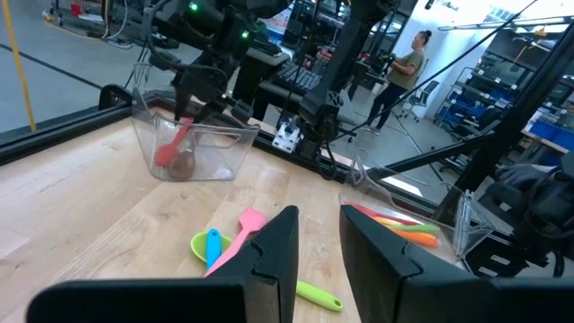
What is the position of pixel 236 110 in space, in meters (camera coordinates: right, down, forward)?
(-0.086, -0.087, 0.473)

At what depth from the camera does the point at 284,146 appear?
68.0 cm

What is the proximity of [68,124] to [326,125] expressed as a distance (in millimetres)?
467

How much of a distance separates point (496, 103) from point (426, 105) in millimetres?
1056

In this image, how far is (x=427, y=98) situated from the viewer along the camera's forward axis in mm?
5254

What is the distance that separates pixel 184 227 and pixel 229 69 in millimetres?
246

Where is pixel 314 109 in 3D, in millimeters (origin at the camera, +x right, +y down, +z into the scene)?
(54, -119, 625)

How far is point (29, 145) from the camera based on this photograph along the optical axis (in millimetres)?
381

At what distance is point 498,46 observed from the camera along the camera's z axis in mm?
4718

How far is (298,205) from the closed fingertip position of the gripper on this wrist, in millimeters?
426

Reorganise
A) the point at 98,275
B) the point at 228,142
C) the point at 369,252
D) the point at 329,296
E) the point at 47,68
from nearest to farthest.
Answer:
the point at 369,252
the point at 98,275
the point at 329,296
the point at 228,142
the point at 47,68

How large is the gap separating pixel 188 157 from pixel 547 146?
4.818m

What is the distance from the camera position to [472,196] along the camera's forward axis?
62.5cm

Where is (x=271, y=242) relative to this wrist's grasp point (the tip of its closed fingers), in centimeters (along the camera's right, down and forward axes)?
(-1.5, 0.1, -3.5)

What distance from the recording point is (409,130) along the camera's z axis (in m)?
4.753

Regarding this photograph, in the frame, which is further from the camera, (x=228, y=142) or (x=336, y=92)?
(x=336, y=92)

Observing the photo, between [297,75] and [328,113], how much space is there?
510 millimetres

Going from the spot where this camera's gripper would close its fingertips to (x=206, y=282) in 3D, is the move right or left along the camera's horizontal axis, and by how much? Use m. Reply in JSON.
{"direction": "left", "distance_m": 0.020}

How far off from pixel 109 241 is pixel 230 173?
221 millimetres

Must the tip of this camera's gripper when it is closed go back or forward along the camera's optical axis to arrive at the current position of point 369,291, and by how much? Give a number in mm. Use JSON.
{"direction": "back", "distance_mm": 33}

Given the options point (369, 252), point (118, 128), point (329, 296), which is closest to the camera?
point (369, 252)

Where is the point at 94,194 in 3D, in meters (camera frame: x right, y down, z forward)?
(-0.251, 0.038, 0.371)

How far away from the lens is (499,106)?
15.392ft

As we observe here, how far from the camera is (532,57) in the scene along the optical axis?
4.465 m

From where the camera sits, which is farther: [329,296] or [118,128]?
[118,128]

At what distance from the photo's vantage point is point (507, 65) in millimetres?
4664

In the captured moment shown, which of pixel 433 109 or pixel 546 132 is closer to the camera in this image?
pixel 546 132
